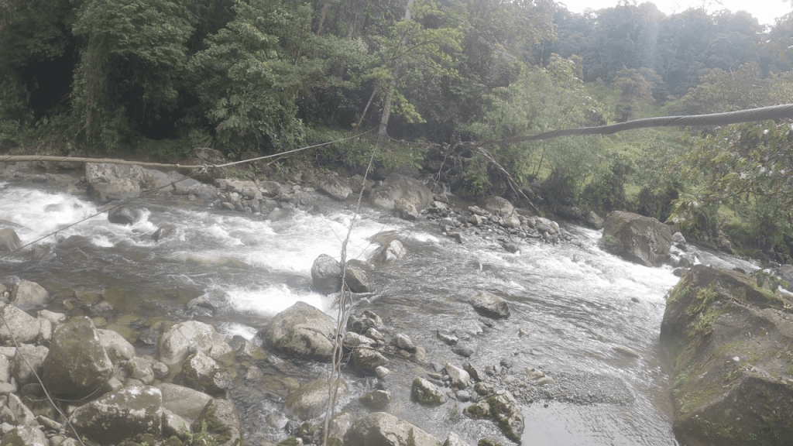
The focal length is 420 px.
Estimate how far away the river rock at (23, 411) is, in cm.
349.0
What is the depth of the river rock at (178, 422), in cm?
372.5
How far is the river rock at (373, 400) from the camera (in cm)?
479.3
